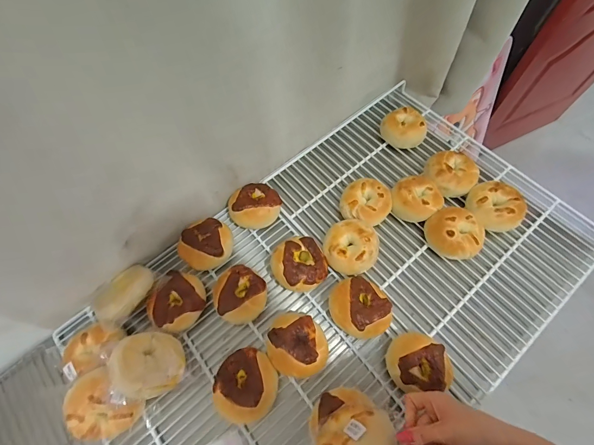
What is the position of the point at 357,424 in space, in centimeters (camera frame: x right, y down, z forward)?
(7.7, 25.6, 39.1)

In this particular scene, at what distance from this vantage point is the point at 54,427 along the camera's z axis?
53.3cm

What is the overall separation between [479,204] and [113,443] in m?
0.799

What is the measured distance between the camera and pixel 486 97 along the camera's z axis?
1110 mm

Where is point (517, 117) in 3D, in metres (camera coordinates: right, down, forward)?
(1.106, -0.526, 1.546)

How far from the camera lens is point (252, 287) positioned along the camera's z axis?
569mm

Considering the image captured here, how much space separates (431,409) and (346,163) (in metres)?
0.515

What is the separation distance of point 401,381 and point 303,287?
22.3cm

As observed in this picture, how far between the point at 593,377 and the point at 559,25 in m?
1.247

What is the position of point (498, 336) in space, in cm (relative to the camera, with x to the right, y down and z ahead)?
(37.0, 20.9, 56.7)

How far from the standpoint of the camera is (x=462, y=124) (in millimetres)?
1117

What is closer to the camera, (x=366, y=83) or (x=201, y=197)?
(x=201, y=197)

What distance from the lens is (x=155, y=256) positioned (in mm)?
626

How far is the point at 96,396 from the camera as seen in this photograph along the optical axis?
47.1cm

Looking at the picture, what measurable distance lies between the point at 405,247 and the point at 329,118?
35.7 centimetres

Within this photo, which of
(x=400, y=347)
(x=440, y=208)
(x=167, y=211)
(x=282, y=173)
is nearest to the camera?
(x=400, y=347)

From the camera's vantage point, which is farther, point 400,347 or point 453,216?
point 453,216

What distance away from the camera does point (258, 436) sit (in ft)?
1.719

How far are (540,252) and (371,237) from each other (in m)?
0.351

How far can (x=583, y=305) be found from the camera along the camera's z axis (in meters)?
1.279

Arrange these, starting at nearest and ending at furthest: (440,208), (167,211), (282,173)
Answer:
1. (167,211)
2. (440,208)
3. (282,173)

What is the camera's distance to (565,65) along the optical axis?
124.8 cm
